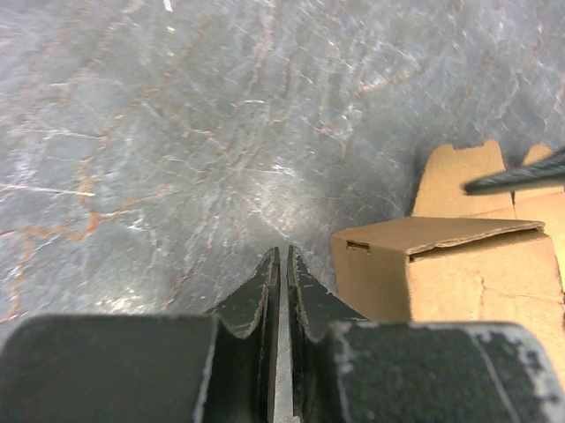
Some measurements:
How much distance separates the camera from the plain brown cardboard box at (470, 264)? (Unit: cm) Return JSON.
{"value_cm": 10.7}
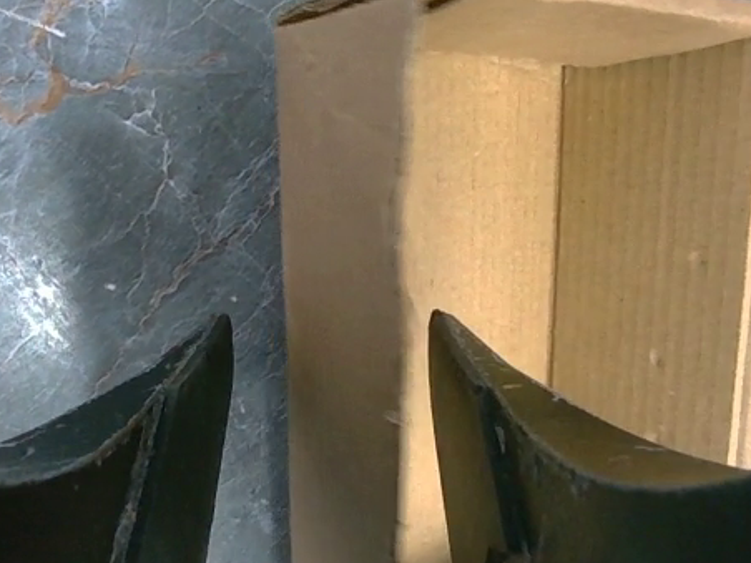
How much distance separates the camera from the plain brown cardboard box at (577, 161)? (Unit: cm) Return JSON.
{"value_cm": 17.5}
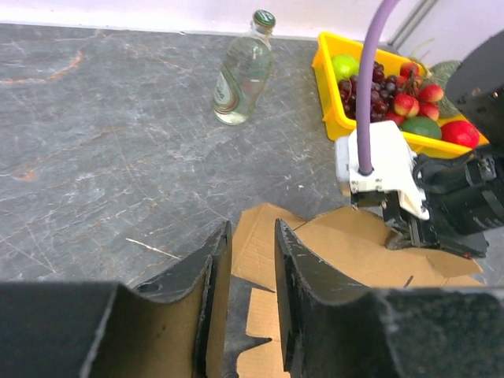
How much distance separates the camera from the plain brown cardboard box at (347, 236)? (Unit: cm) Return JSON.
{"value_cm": 35.3}
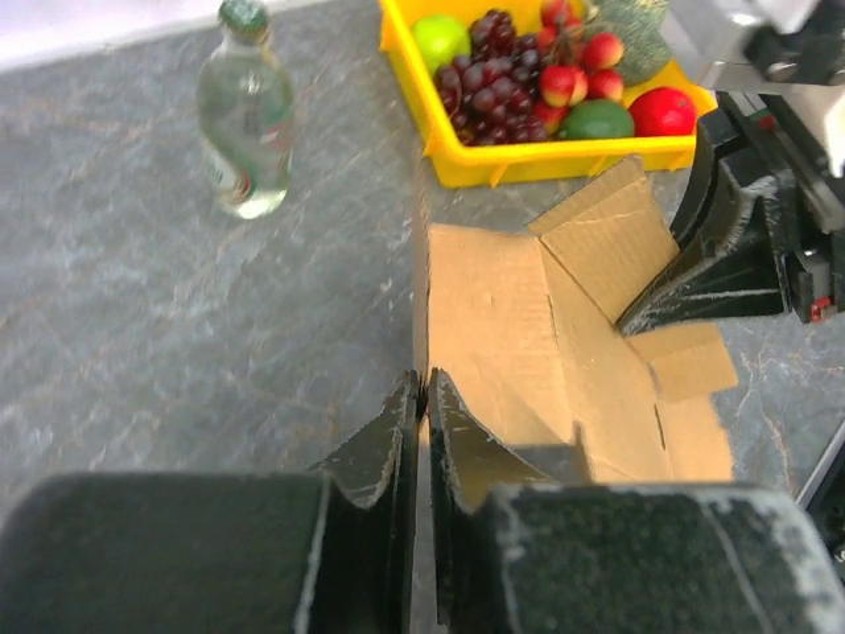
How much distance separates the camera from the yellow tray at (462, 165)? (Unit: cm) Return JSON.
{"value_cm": 45.5}
